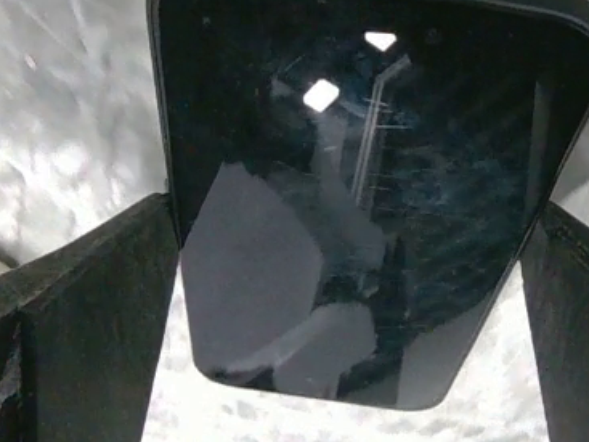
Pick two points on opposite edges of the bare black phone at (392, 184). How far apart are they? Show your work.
Physical size ≈ 7.2 cm
Endpoints: (165, 146), (540, 210)
Size in pixels = √((540 − 165)² + (210 − 146)²) = 380 px
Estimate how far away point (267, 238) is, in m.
0.15
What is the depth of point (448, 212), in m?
0.14
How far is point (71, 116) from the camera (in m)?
0.13
